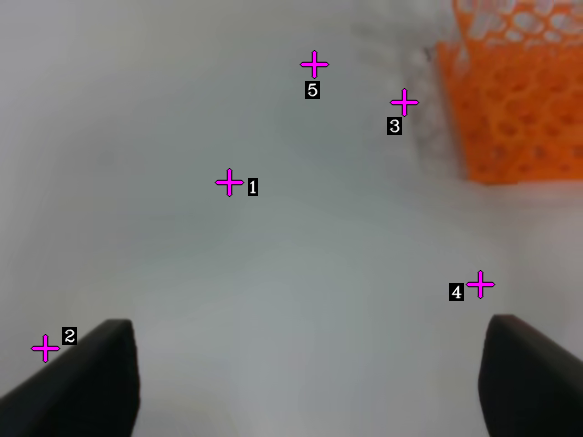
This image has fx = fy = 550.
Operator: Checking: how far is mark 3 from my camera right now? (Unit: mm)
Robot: 513 mm
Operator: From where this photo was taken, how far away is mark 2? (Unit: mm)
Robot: 352 mm
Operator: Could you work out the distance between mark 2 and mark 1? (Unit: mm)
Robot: 178 mm
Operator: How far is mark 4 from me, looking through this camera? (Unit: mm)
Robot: 394 mm
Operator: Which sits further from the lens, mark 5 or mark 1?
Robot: Mark 5
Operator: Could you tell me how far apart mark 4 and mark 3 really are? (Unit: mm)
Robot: 196 mm
